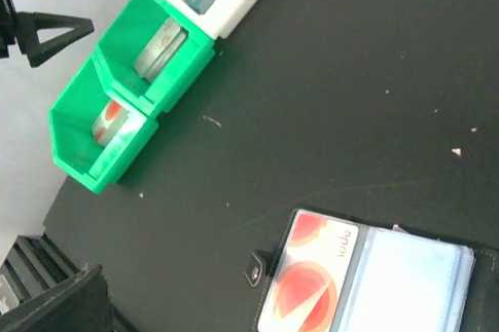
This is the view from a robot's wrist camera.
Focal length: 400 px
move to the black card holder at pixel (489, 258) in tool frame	11 cm right / 8 cm down / 11 cm forward
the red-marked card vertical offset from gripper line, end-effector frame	15 cm down
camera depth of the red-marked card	28 cm
